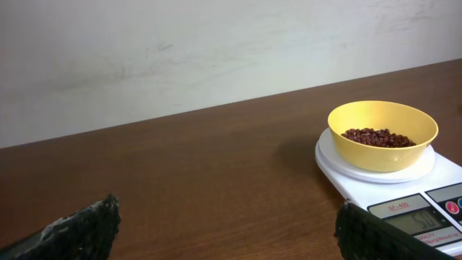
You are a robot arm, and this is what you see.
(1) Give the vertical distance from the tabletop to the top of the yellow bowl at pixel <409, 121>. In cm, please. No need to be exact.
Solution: approx. 8cm
